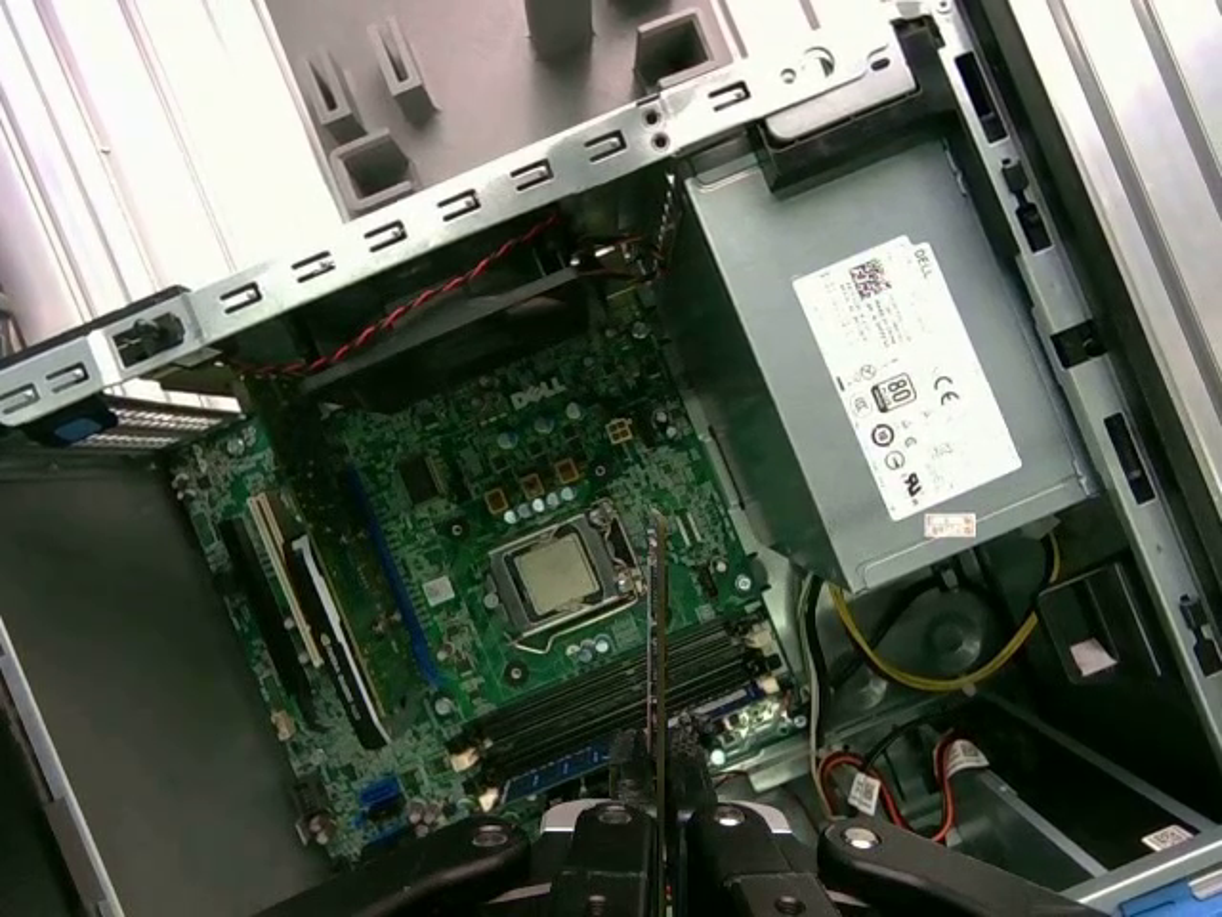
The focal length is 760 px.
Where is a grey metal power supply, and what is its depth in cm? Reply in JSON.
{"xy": [871, 377], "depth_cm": 22.4}
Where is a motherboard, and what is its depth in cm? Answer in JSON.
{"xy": [426, 564], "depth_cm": 36.7}
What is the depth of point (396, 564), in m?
0.367
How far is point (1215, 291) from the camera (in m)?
0.201
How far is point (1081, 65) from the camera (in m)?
0.198
